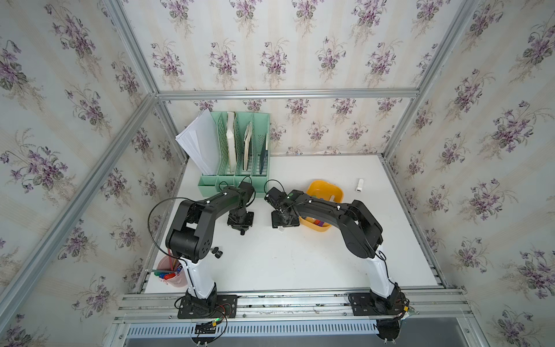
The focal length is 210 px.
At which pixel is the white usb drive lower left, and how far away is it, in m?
(239, 254), 0.871 m
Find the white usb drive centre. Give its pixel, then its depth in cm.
(275, 234), 92.4 cm
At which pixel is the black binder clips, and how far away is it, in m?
(218, 254), 0.858 m
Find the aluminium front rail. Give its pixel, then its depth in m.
(268, 308), 0.753 m
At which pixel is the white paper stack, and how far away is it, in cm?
(201, 140), 96.5 cm
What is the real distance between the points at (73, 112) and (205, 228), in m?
0.514
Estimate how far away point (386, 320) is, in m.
0.719
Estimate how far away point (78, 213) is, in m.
0.564
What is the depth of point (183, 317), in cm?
72.2
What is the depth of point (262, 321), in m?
0.728
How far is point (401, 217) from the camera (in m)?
0.998
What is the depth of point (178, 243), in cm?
50.1
